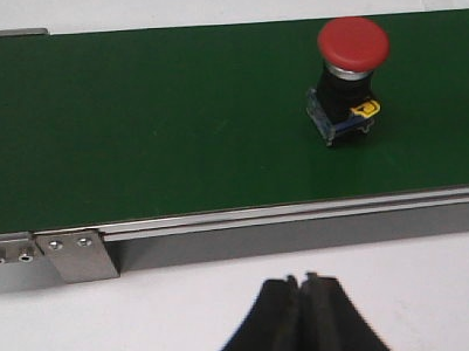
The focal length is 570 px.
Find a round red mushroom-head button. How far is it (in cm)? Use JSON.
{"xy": [353, 43], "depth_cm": 30.9}
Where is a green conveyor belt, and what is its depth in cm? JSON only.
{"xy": [55, 131], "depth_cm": 35.1}
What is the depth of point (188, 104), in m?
0.368
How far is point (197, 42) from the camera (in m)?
0.395
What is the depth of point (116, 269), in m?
0.369
